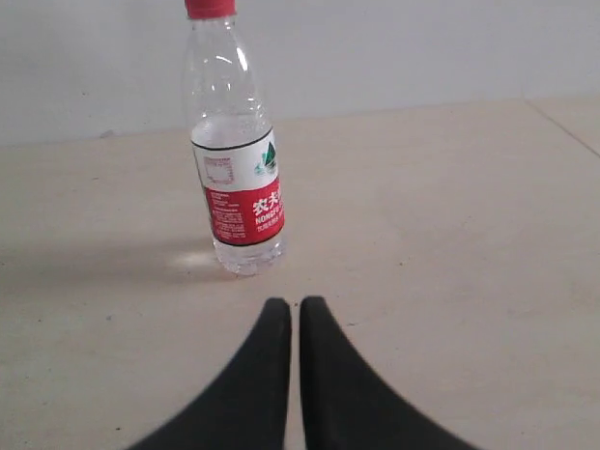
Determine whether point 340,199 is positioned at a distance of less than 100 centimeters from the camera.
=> yes
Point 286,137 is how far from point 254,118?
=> ~31.1 centimeters
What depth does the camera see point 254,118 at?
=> ~34.3 centimeters
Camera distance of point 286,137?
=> ~65.1 centimeters
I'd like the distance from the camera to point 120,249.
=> ~46.4 centimeters
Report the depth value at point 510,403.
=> ~30.8 centimeters
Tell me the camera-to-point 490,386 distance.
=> ~31.9 centimeters
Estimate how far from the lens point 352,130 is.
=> ~65.5 centimeters
